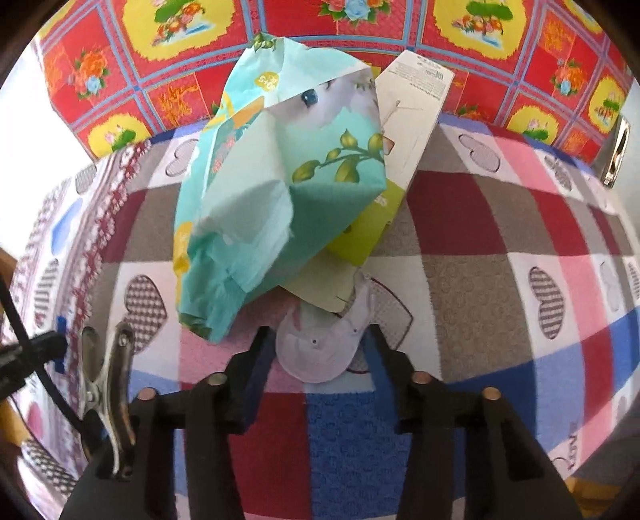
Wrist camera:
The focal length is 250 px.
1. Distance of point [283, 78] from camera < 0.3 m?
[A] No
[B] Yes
B
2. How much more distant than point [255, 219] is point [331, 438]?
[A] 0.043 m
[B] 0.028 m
A
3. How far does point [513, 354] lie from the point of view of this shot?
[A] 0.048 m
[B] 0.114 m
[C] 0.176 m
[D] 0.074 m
B
